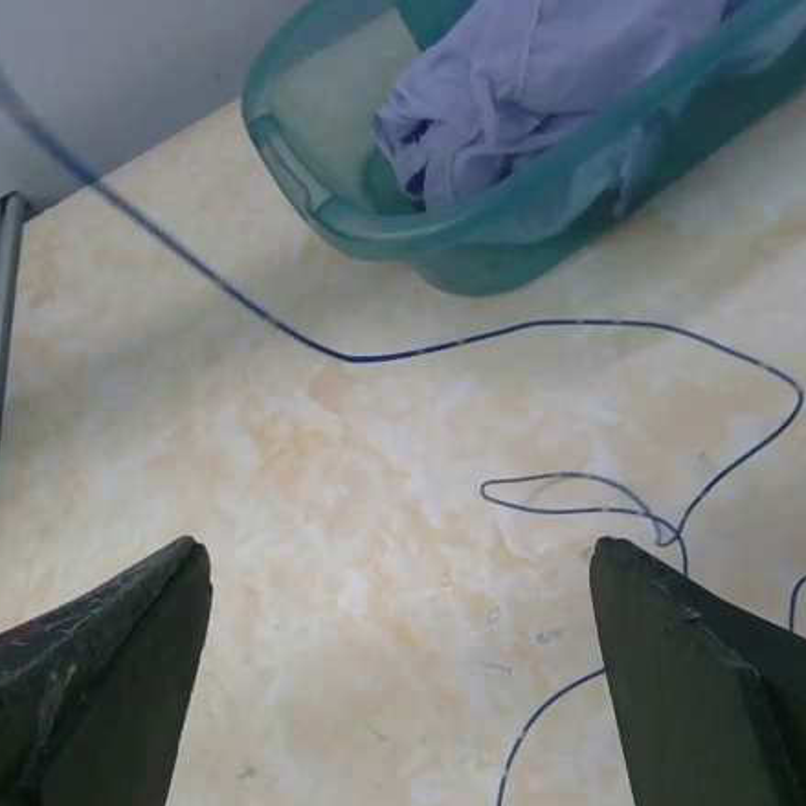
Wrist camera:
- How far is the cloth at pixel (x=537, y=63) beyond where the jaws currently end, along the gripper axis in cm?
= 30.2
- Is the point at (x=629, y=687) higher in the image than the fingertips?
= no
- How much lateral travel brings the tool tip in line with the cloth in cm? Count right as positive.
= 5.7
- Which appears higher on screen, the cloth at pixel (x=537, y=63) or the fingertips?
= the cloth at pixel (x=537, y=63)
